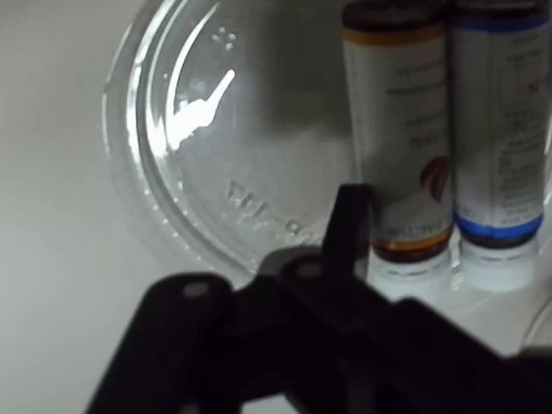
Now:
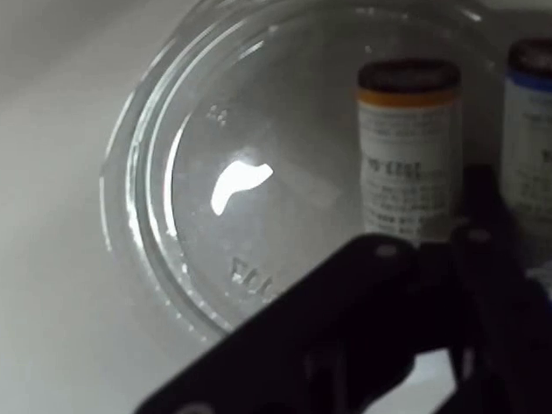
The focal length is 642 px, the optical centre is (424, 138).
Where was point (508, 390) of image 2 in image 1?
on the gripper
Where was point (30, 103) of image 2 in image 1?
out of view
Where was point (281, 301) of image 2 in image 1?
on the gripper
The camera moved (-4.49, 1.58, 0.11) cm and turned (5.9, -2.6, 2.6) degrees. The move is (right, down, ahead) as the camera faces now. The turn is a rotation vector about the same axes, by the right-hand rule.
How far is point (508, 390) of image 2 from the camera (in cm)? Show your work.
Match in image 1: it moves with the camera, so can't triangulate
Depth ≈ 7.8 cm
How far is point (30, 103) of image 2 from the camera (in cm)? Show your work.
Match in image 1: out of view, so can't triangulate
Depth ≈ 15.7 cm
